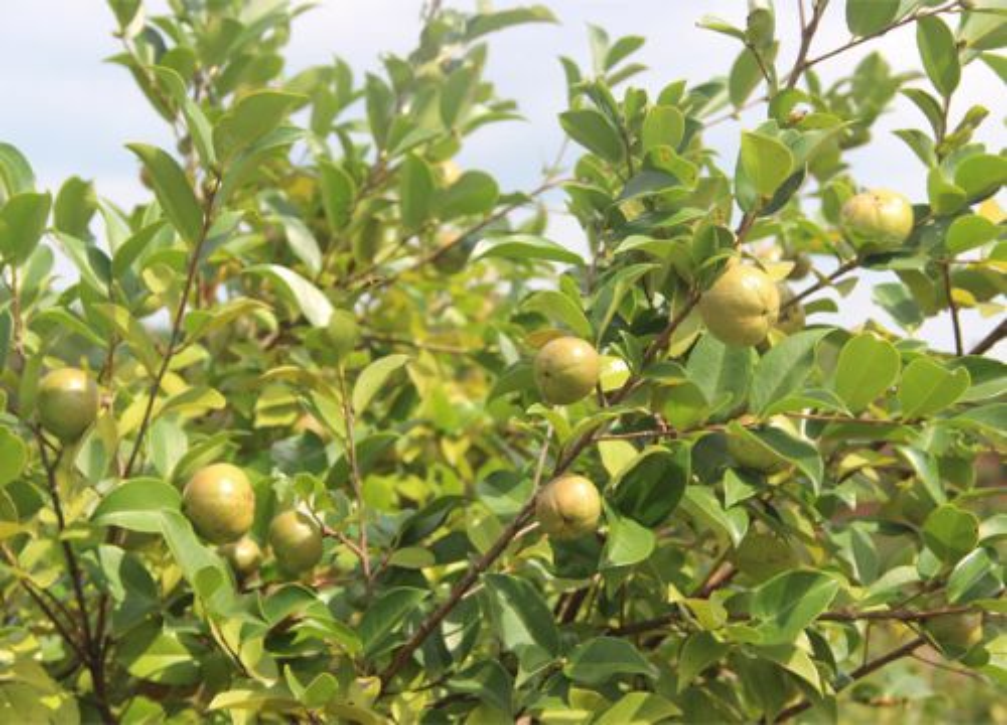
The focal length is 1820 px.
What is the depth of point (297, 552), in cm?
88.5
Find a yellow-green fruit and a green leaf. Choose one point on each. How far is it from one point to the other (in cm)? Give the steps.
Yellow-green fruit: at (740, 305), depth ≈ 77.3 cm
Green leaf: at (524, 248), depth ≈ 87.6 cm
Difference across the image ≈ 9.5 cm
Depth difference = 87.6 - 77.3 = 10.3 cm
Straight-line distance = √(difference across the image² + depth difference²) = √(9.5² + 10.3²) = 14.0 cm
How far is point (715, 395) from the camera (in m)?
0.836
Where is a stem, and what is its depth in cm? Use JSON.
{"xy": [355, 470], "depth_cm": 89.2}
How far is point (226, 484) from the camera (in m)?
0.862
